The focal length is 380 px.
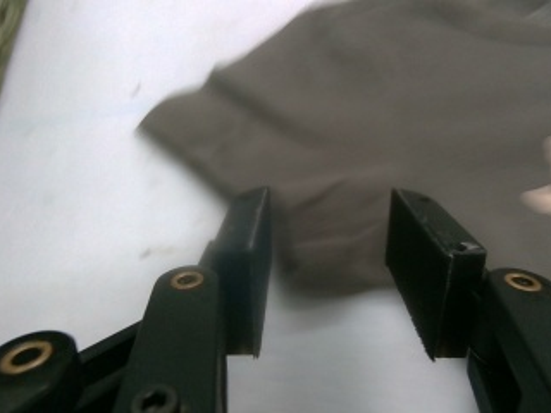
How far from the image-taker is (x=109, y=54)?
7.75 inches

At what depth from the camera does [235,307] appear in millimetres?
77

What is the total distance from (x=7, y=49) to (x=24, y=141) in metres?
0.06

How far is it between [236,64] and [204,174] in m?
0.07

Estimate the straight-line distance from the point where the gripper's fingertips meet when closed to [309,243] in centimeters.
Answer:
2.1

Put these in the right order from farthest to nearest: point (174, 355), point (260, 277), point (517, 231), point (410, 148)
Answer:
point (410, 148) > point (517, 231) > point (260, 277) > point (174, 355)

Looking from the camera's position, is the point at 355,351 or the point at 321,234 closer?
the point at 355,351

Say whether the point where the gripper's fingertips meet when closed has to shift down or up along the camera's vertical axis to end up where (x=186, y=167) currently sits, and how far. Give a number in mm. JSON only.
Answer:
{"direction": "up", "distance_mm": 23}

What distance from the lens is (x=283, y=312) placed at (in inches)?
4.71

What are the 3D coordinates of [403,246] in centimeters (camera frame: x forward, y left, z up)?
(9.1, -3.2, -1.0)

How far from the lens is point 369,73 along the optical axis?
0.608 ft

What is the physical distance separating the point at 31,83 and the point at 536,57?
25.7 centimetres

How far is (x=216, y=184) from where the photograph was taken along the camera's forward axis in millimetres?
148

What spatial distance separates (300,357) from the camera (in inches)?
4.40

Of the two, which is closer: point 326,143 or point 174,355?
point 174,355

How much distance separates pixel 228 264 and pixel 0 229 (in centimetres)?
10.9

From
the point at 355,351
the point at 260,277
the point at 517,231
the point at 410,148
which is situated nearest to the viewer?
the point at 260,277

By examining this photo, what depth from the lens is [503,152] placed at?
0.509ft

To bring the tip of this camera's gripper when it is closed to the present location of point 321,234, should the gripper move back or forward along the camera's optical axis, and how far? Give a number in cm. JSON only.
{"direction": "forward", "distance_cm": 2.2}

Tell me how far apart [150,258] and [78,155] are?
61 mm

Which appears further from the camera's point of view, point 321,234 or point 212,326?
point 321,234

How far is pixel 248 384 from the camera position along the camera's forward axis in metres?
0.11

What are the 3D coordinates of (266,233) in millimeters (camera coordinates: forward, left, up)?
(97, 2, -7)

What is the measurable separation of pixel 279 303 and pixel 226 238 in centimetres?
4.9

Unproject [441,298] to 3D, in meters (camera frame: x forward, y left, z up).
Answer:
(0.072, -0.033, -0.018)

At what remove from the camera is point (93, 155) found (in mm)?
157

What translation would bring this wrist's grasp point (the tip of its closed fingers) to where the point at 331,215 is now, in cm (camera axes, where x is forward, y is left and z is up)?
(2.6, -0.6, 0.4)
